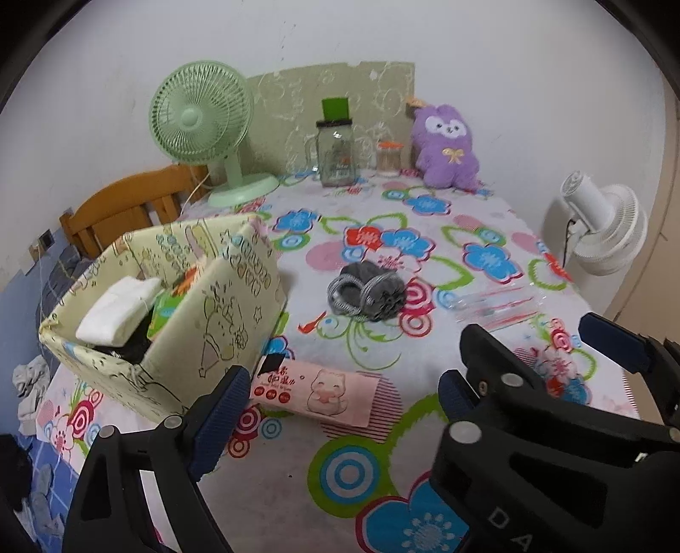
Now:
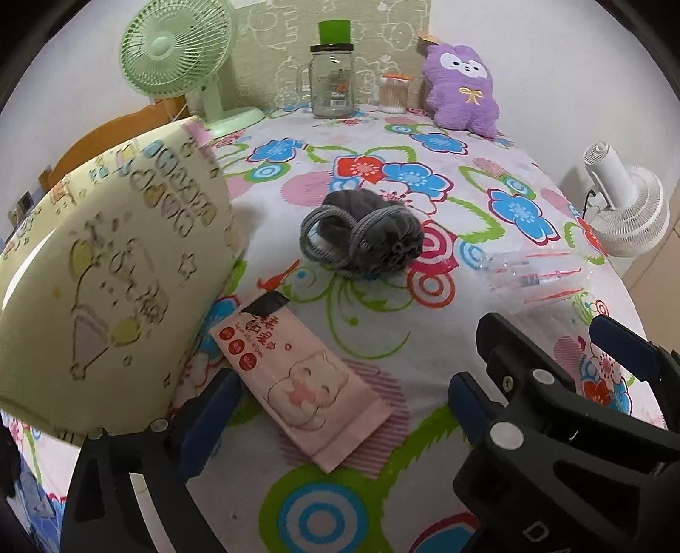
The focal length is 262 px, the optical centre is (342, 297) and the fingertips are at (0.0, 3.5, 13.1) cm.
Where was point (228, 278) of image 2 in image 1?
[277, 323]
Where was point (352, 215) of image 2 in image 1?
[360, 280]
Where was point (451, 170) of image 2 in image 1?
[435, 231]
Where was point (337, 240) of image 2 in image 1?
[351, 297]
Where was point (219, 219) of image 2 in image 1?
[273, 284]
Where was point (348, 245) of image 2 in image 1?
[359, 300]
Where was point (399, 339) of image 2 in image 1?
[394, 358]
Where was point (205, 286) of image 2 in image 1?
[265, 328]
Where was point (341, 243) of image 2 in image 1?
[354, 299]
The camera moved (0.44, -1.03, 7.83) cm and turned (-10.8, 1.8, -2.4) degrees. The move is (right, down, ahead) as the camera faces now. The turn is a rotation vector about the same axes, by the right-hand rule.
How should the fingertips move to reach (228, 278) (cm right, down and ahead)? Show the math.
Match in image 1: (277, 323)
Lens distortion: too large to triangulate
Depth ≈ 15.7 cm
Right of the camera ≈ -7.4 cm
Down from the camera ≈ -1.2 cm
Offset = (right, down, depth) - fingertips = (-7.4, -1.2, 15.7) - (0.0, 3.5, 13.1) = (-7.4, -4.7, 2.6) cm
Would closing now pinch that exact spot? no
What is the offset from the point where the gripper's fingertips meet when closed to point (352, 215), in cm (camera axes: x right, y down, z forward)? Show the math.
Match in image 1: (360, 280)
Lens distortion: too large to triangulate
Depth ≈ 13.8 cm
Right of the camera ≈ 0.5 cm
Down from the camera ≈ -4.5 cm
Offset = (right, down, depth) - fingertips = (0.5, -4.5, 13.8) - (0.0, 3.5, 13.1) = (0.5, -8.0, 0.7) cm
Would closing now pinch that exact spot? no
